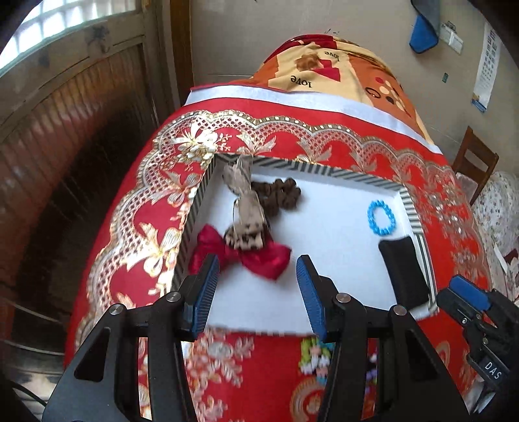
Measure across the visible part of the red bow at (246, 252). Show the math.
Real span ≈ 10.4 cm
Edge pixels: (195, 248), (290, 256)
Span in pixels = √((290 - 195)² + (256 - 248)²) = 95 px
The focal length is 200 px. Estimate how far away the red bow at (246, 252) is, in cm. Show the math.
Distance from the camera = focal length · real span / span in pixels = 200 · 10.4 / 95 = 21.9 cm
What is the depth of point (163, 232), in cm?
24.6
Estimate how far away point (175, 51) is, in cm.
45.9
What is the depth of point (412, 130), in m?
0.379
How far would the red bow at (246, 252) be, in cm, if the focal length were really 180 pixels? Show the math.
Distance from the camera = focal length · real span / span in pixels = 180 · 10.4 / 95 = 19.7 cm
